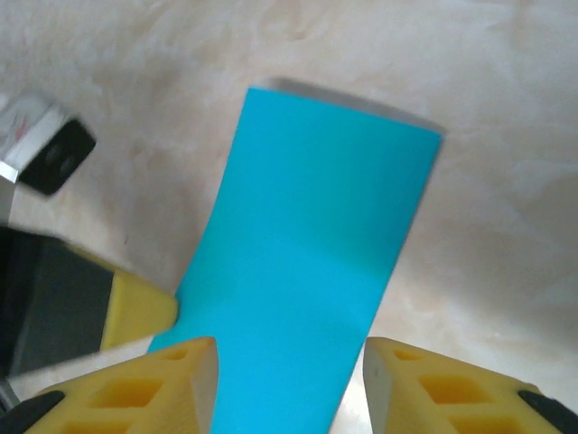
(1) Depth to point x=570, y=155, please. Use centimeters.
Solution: It's 12.3 cm away.
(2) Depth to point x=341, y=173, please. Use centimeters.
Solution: It's 16.7 cm away.
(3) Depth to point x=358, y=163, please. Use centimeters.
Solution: It's 16.4 cm away.
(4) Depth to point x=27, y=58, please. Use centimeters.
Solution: It's 38.3 cm away.
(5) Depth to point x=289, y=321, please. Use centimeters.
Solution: It's 17.4 cm away.
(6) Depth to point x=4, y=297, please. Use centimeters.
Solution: It's 14.8 cm away.
